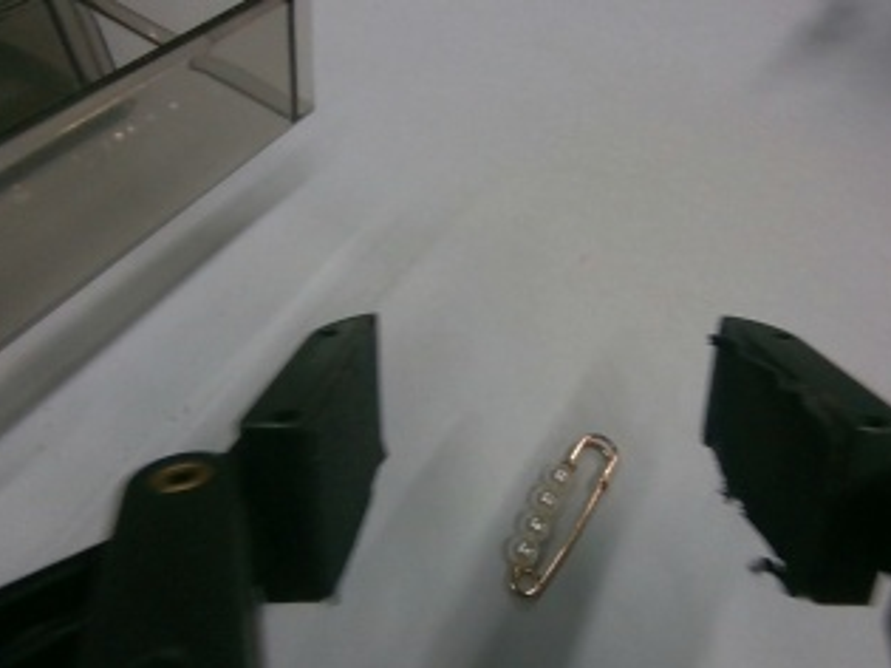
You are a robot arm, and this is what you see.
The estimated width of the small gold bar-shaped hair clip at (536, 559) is 12 mm.
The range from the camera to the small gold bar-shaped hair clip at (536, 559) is 119 mm.
